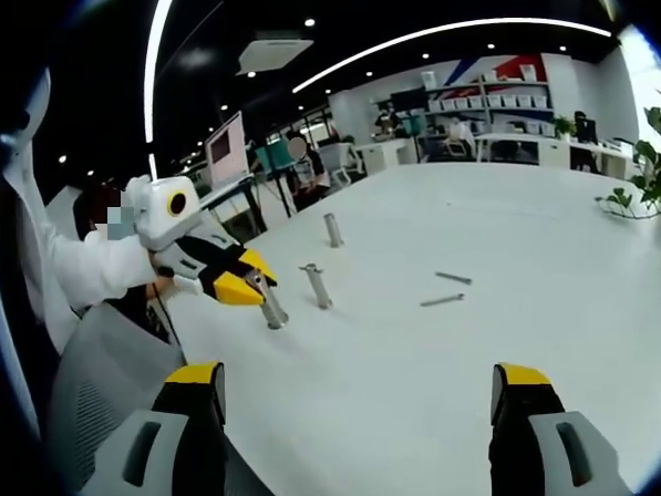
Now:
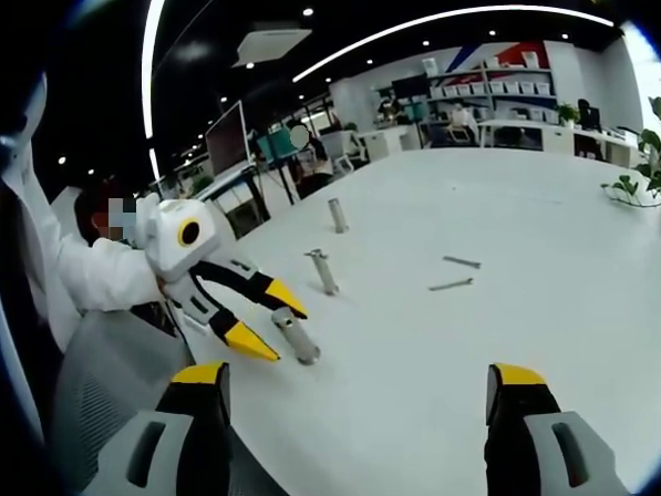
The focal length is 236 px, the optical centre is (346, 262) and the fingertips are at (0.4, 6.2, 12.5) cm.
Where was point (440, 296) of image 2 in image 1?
[432, 311]
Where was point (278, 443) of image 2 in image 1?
[271, 449]
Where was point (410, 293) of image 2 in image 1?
[403, 308]
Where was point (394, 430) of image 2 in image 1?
[386, 438]
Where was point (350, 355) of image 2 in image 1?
[343, 367]
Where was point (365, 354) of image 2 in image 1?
[358, 366]
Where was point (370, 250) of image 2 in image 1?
[364, 265]
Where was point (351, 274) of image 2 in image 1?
[345, 287]
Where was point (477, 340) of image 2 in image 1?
[468, 353]
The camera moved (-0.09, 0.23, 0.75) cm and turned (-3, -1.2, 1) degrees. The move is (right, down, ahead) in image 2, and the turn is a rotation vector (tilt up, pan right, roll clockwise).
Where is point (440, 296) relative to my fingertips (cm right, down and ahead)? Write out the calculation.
Match in image 1: (432, 311)
Lens distortion: small
With the camera's turn undone = (432, 311) rotated by (3, 1.2, -1) degrees = (438, 297)
Parallax in x = 438 − 440 = -2 px, too small to triangulate
Estimated depth ≈ 24.2 cm
Right of the camera ≈ 10.2 cm
Down from the camera ≈ 3.7 cm
From the fingertips = (right, down, depth) − fingertips = (10.2, 3.7, 24.2) − (0.4, 6.2, 12.5) = (9.8, -2.5, 11.7) cm
Between the fingers? no
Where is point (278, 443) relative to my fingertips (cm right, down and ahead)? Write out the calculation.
Match in image 1: (271, 449)
Lens distortion: too large to triangulate
Estimated depth ≈ 14.9 cm
Right of the camera ≈ -5.8 cm
Down from the camera ≈ 15.2 cm
From the fingertips = (right, down, depth) − fingertips = (-5.8, 15.2, 14.9) − (0.4, 6.2, 12.5) = (-6.2, 9.0, 2.4) cm
Between the fingers? no
